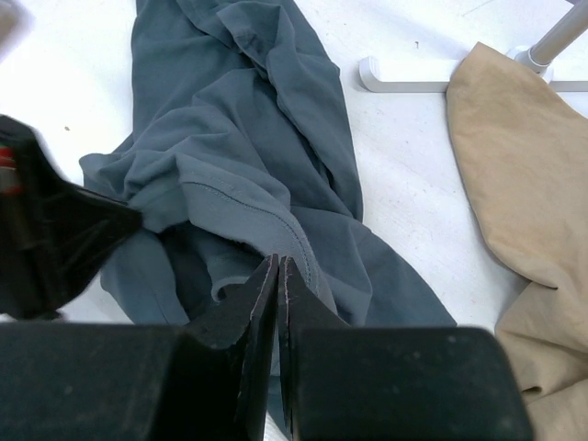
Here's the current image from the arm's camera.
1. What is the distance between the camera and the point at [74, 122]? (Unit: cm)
Depth: 38.7 cm.
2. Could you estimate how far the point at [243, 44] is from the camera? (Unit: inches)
Close to 13.6 in.
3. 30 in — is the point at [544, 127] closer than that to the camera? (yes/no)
Yes
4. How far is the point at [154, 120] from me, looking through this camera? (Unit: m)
Somewhere near 0.361 m.
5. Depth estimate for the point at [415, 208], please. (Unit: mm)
Its depth is about 373 mm.
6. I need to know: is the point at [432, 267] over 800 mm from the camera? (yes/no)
No
